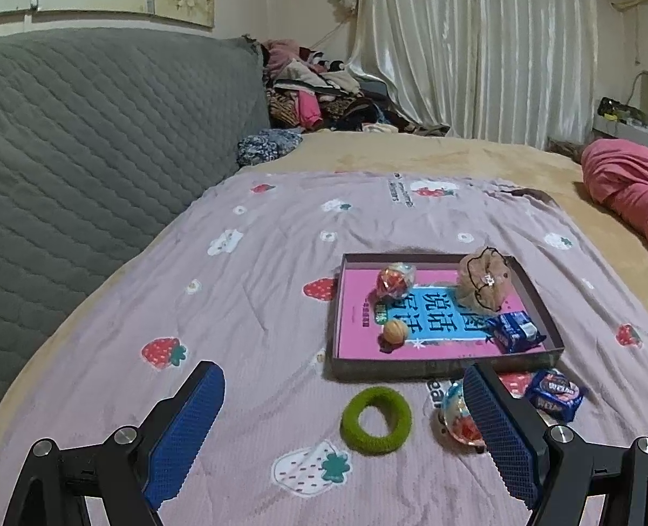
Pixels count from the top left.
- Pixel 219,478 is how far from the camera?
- Around 263 mm.
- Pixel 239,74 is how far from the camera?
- Around 1329 mm.
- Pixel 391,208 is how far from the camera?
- Around 758 mm.
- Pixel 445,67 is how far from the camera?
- Around 2219 mm.
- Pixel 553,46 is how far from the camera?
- Around 1922 mm.
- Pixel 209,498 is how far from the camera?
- Around 243 mm.
